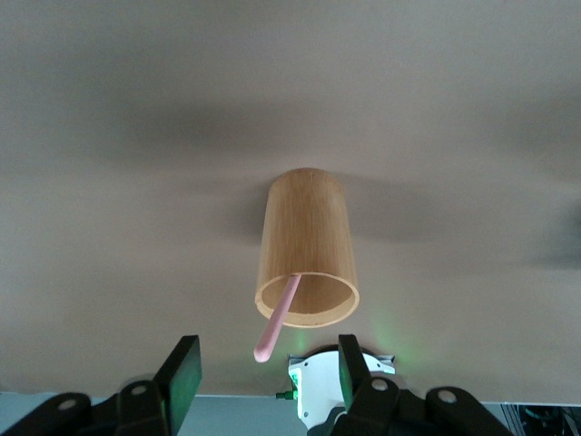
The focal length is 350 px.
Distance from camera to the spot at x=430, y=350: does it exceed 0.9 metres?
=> no
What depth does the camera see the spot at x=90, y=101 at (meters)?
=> 0.302
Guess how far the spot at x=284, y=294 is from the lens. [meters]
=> 0.240
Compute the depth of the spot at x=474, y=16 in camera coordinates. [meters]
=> 0.248
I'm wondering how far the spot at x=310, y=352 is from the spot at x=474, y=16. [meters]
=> 0.533
